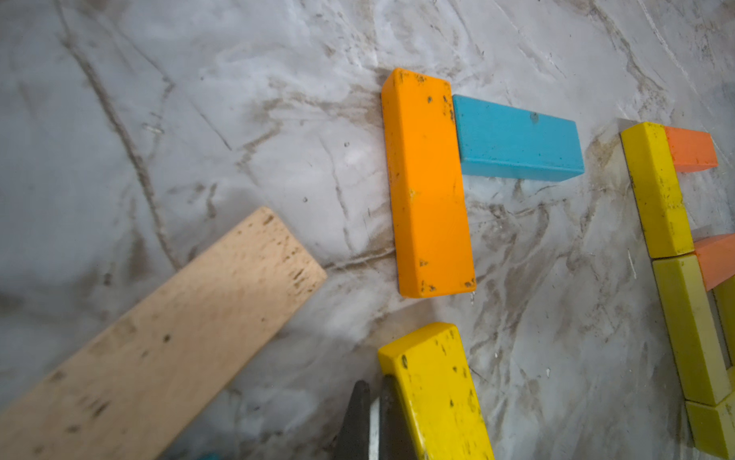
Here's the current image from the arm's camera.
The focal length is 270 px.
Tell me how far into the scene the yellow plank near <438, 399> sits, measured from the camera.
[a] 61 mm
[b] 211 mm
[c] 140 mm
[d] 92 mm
[d]
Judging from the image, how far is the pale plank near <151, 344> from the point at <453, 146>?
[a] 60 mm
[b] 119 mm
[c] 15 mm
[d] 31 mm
[b]
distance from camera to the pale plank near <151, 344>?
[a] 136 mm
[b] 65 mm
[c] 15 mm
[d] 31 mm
[b]
